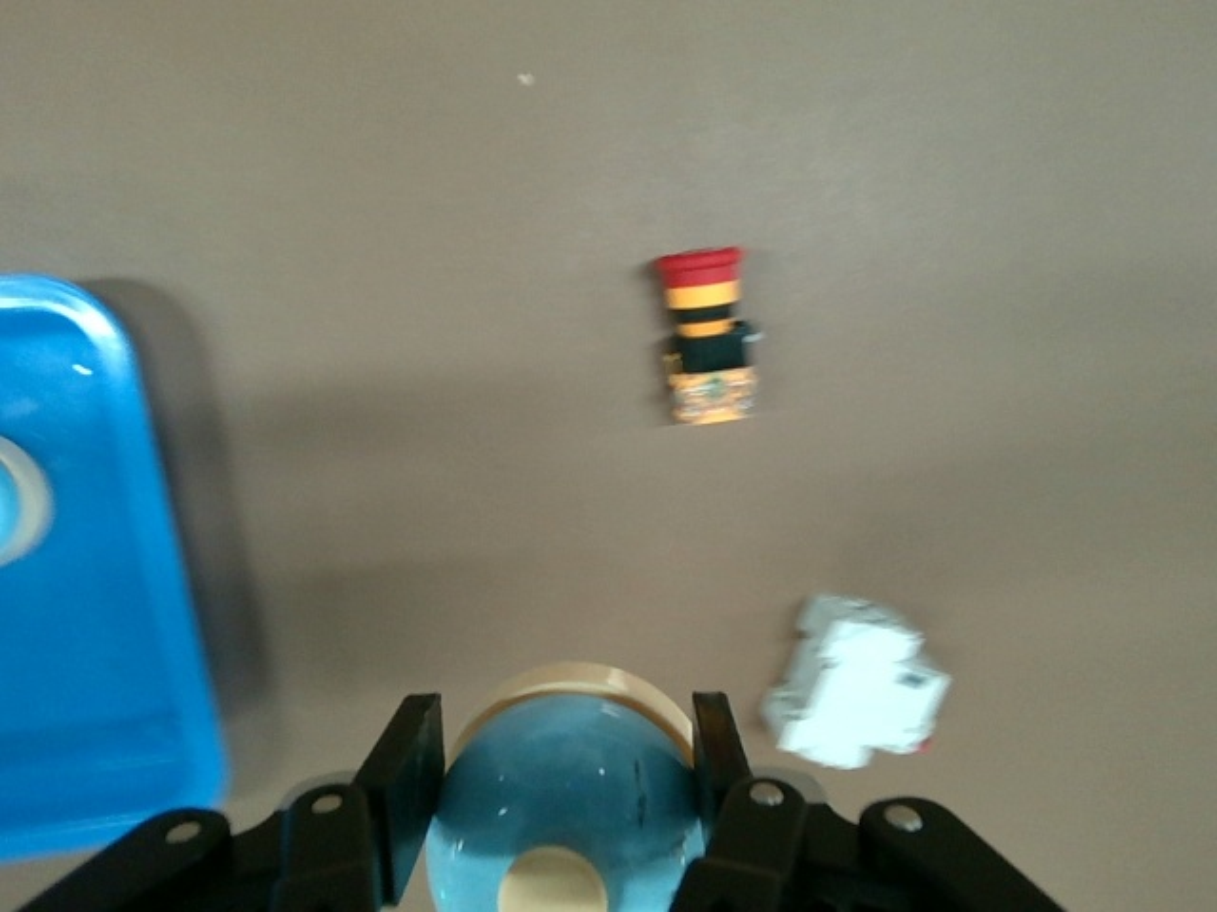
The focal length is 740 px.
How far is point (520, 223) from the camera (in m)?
0.336
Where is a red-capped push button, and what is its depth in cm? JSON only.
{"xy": [704, 341], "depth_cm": 32.7}
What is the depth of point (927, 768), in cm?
41.7
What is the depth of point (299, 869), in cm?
9.4
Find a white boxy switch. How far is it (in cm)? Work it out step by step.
Position in the image: (856, 683)
Edge pixels: (826, 766), (891, 610)
Size in the image = sqrt((891 - 826)^2 + (766 - 610)^2) = 169 px
True size ≈ 8.5 cm
Depth = focal length * true size / size in the image = 740 * 8.5 / 169 = 37.2 cm
